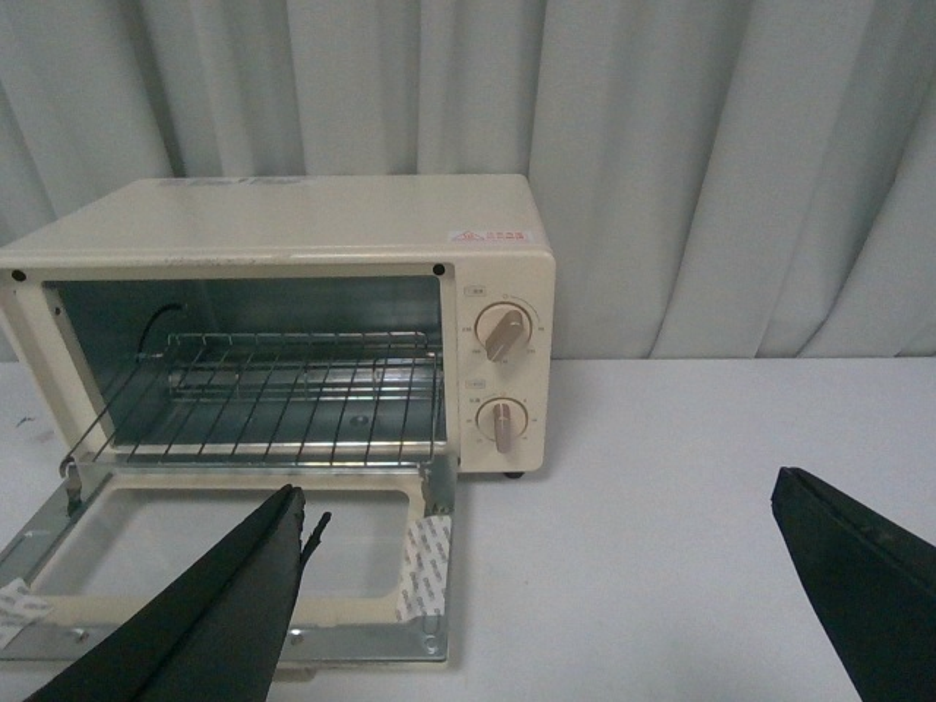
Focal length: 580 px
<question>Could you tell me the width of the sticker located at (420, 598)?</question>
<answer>2.7cm</answer>
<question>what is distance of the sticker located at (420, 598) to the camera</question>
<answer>34.5cm</answer>
